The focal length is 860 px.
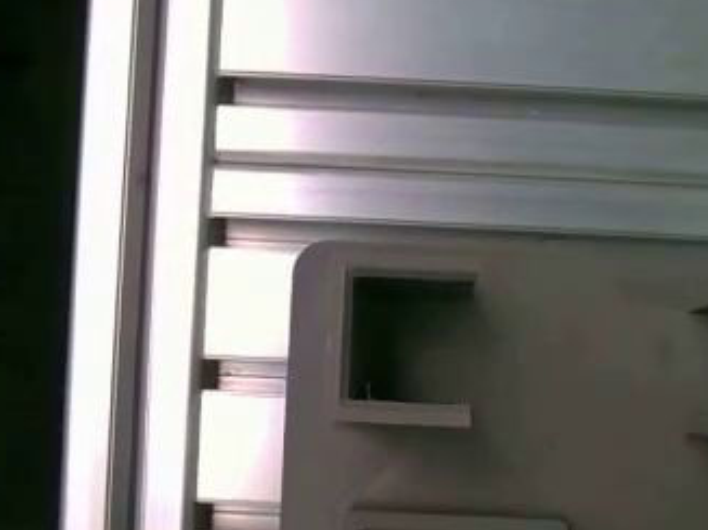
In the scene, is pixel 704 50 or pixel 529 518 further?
pixel 704 50

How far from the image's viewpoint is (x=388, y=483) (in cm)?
22.7

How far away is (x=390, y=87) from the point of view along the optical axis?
251 millimetres

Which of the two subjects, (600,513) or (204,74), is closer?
(600,513)

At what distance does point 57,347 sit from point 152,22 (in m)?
0.951

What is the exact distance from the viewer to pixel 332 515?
22.6 centimetres

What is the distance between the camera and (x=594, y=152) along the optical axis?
24.4 centimetres

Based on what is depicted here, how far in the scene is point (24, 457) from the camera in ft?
3.663

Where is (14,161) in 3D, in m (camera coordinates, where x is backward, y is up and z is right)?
(-1.180, 0.132, -0.442)

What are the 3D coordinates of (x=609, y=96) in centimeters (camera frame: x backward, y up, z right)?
(-24.5, 4.8, 7.3)

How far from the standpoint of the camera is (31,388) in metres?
1.131

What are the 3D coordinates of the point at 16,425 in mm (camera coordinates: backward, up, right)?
(-1124, -209, -435)

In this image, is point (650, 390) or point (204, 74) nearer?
point (650, 390)

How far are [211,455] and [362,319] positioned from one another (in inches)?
2.51

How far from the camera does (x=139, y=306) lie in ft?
0.816

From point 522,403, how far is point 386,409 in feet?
0.174

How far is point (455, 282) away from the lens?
202 mm

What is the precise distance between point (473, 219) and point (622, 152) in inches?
1.84

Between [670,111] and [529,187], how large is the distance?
4.6 centimetres

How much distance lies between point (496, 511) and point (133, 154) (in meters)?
0.142

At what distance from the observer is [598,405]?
22.6cm
